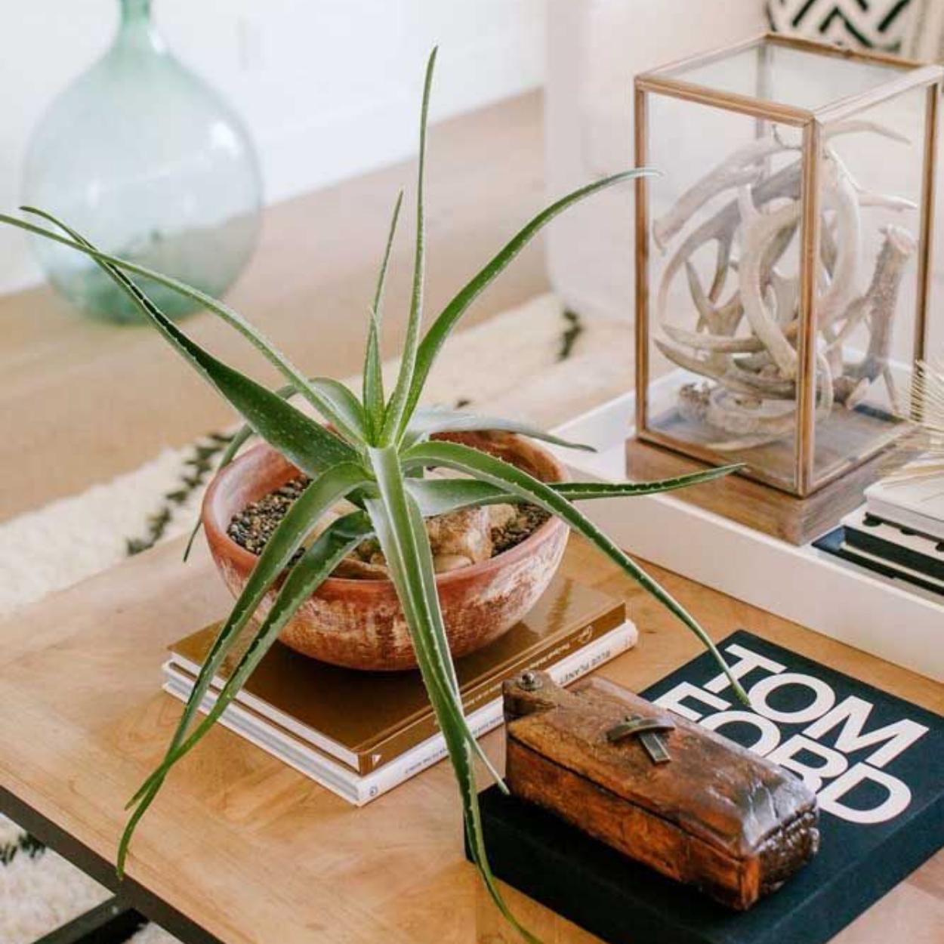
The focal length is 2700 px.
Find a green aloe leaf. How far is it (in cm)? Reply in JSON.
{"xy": [420, 614], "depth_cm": 210.4}
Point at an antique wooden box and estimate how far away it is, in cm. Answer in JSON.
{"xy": [657, 788], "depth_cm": 210.8}
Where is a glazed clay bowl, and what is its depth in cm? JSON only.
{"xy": [374, 603], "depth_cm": 229.7}
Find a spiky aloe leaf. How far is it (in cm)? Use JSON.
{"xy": [416, 290], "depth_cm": 230.7}
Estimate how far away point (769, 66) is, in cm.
261.2
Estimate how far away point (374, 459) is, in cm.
223.5
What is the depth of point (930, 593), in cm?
249.7
